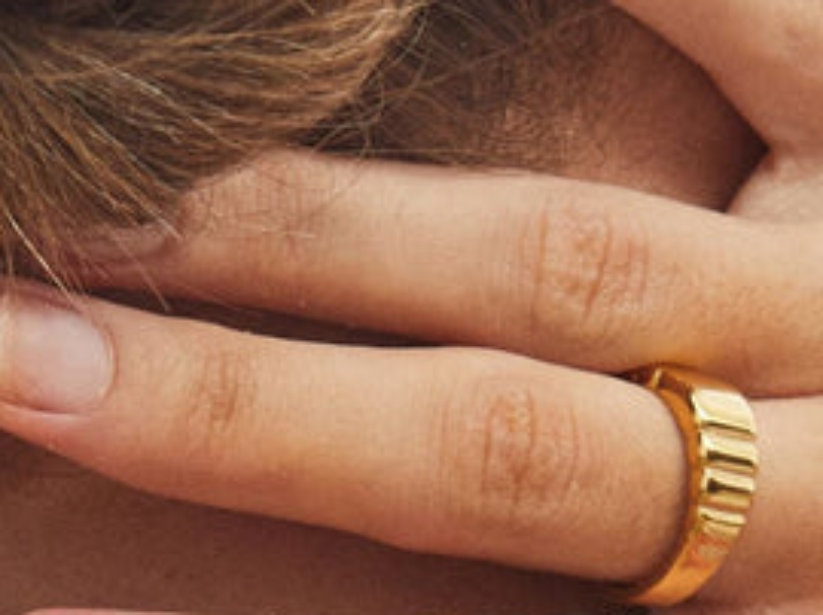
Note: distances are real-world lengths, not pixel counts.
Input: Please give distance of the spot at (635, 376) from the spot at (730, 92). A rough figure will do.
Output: 3 cm
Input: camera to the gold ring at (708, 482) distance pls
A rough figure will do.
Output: 38 cm
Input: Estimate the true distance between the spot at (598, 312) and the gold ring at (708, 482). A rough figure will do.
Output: 2 cm
